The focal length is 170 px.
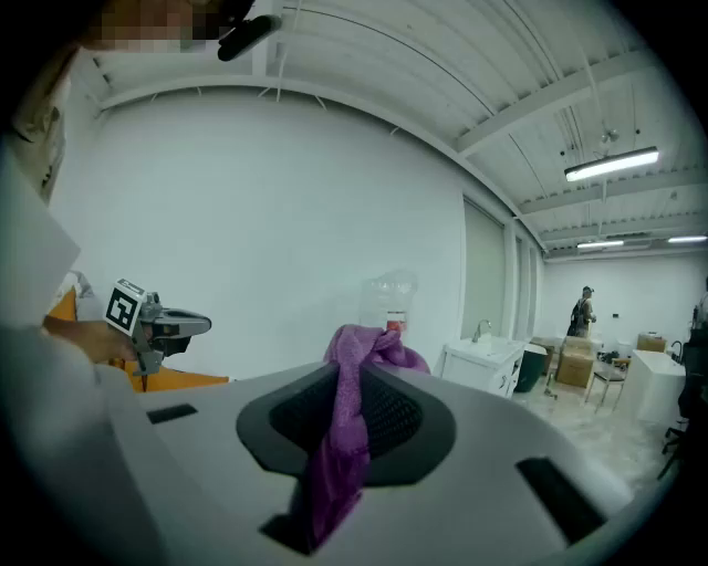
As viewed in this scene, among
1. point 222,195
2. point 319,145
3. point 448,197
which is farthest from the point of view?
point 448,197

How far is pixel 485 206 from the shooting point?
2.106 metres

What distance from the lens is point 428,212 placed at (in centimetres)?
144.1

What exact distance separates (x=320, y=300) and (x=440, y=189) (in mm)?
1663

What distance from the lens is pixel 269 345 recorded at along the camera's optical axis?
2.915 ft

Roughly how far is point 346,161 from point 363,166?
0.462 ft

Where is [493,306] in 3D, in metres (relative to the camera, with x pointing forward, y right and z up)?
(2.273, 2.274, -0.419)

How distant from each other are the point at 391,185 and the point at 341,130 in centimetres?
63.4

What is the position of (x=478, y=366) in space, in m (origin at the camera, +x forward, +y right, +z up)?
(1.169, 1.069, -0.742)

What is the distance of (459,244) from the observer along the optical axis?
1.618 meters

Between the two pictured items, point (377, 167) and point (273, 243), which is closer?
point (273, 243)

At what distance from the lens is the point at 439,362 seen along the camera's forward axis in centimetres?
144.4

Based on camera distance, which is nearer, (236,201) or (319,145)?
(236,201)

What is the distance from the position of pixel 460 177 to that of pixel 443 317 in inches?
70.64

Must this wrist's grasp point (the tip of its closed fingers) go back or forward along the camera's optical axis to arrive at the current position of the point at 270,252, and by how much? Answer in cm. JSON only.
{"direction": "forward", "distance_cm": 80.4}

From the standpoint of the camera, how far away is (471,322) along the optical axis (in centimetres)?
194.1

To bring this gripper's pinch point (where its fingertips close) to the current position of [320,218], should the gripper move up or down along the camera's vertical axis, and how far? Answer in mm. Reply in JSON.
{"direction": "up", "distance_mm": 464}

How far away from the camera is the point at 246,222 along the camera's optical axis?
2.797ft

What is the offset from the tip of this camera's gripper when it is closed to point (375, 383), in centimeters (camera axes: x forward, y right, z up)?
(-2.2, 1.8, -0.4)

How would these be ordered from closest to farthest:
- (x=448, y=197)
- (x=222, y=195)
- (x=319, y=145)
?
(x=222, y=195)
(x=319, y=145)
(x=448, y=197)

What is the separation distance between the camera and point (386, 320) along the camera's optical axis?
2.598 ft

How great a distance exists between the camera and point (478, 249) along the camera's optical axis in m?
2.103

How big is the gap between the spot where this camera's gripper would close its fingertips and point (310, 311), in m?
0.939

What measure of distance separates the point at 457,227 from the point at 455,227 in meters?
0.045

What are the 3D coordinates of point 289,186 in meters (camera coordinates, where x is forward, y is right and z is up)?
(0.956, -0.428, 0.616)

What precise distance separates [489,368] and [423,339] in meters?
0.636

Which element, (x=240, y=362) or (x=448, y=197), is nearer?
(x=240, y=362)
